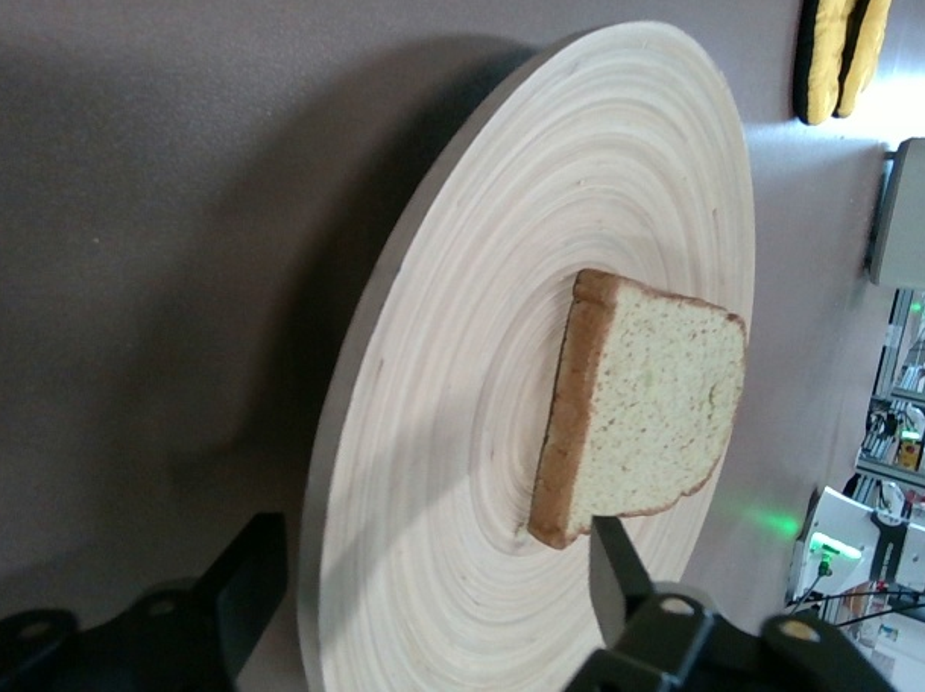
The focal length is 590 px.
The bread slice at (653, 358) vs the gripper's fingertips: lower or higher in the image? Higher.
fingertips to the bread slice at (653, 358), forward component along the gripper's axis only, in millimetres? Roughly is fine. Roughly 104 millimeters.
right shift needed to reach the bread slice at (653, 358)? yes
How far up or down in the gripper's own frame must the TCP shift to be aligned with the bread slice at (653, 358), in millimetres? 42 millimeters up.
